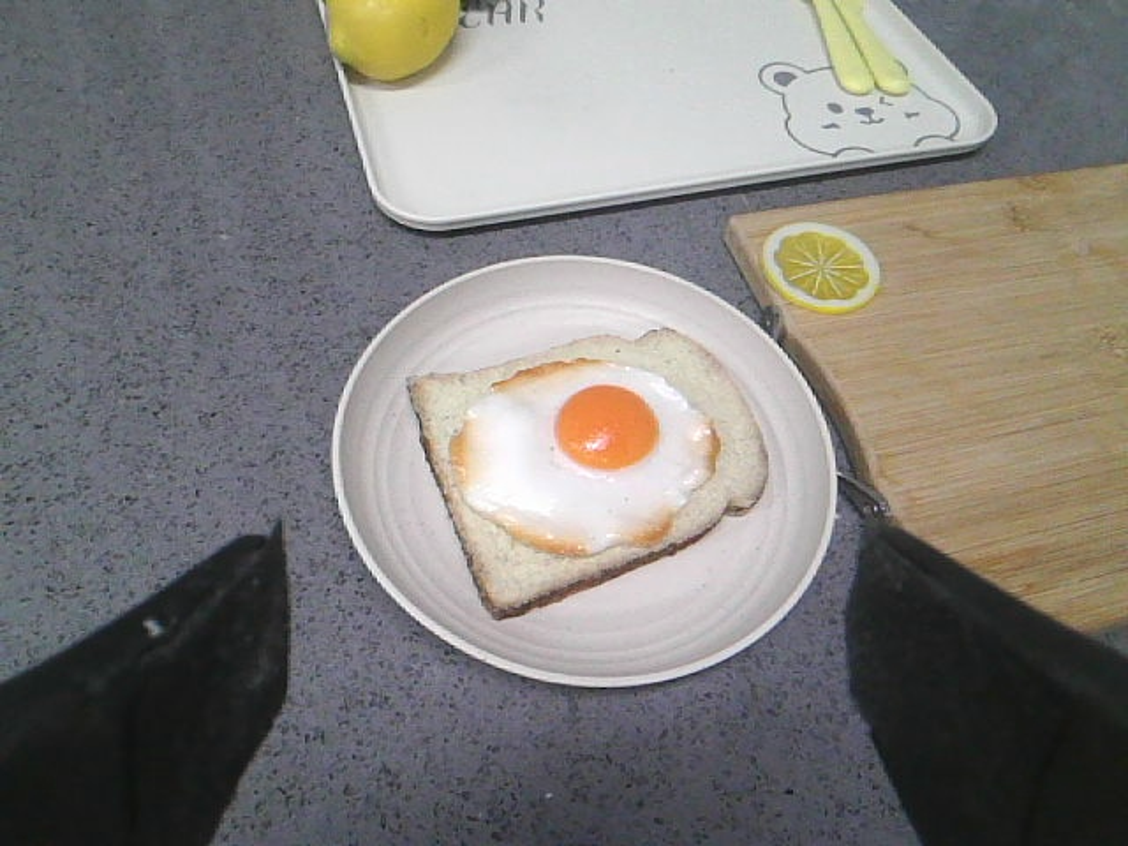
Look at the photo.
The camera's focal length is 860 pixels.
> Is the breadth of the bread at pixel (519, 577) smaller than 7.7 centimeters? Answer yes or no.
No
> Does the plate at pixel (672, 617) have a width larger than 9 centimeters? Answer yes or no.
Yes
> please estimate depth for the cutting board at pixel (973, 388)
39.3 centimeters
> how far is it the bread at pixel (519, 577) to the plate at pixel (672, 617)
6.0 centimeters
